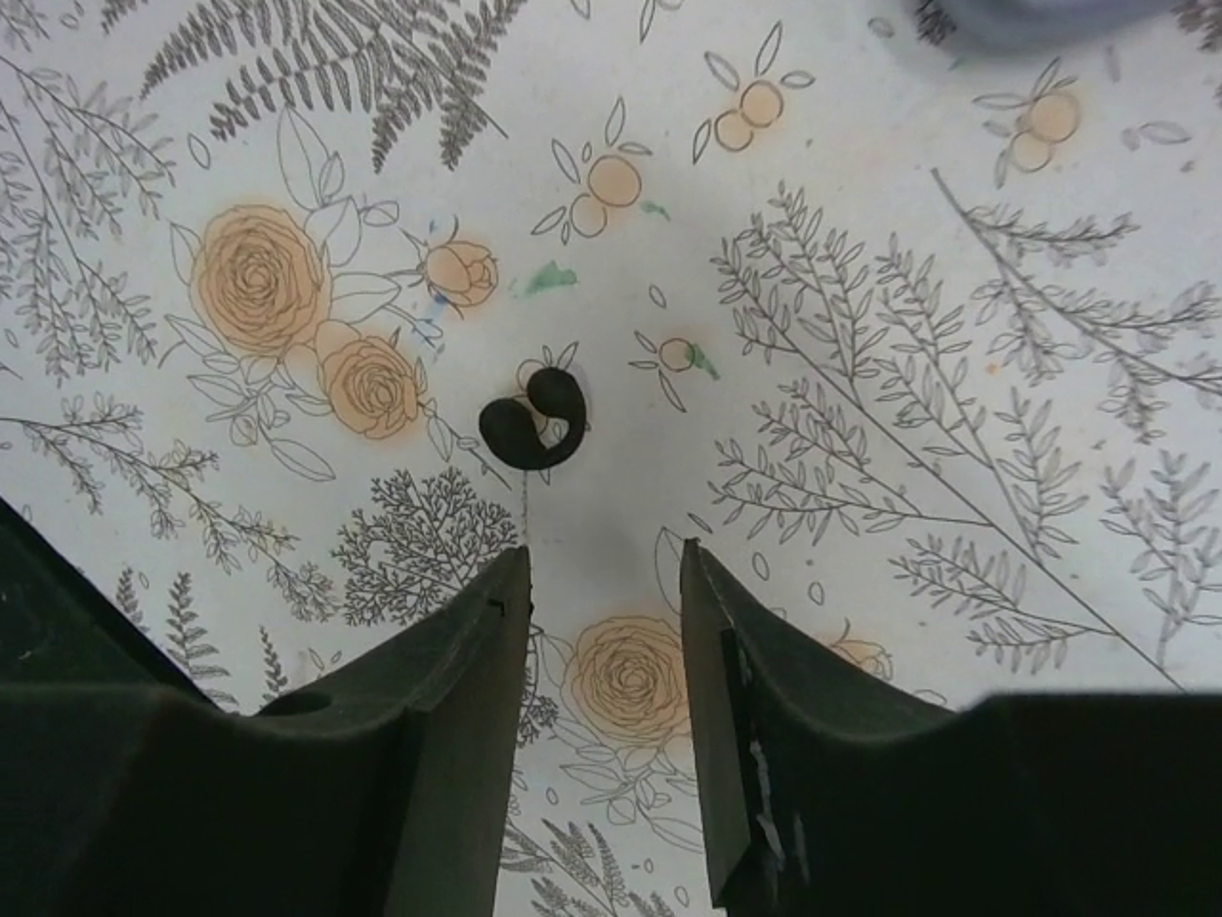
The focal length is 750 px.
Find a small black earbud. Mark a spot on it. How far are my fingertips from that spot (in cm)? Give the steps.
Where the fingertips would meet: pixel (604, 563), depth ~ 14.9 cm
Small black earbud: pixel (554, 392), depth ~ 18.6 cm
Forward = object depth - fingertip depth = 18.6 - 14.9 = 3.7 cm
Right of the fingertips ~ -1.3 cm
Down from the fingertips ~ -3.8 cm
Total distance = sqrt(forward**2 + right**2 + down**2) = sqrt(3.7**2 + (-1.3)**2 + (-3.8)**2) = 5.5 cm
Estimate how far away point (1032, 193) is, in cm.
16.0
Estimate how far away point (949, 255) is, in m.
0.17
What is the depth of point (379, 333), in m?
0.20
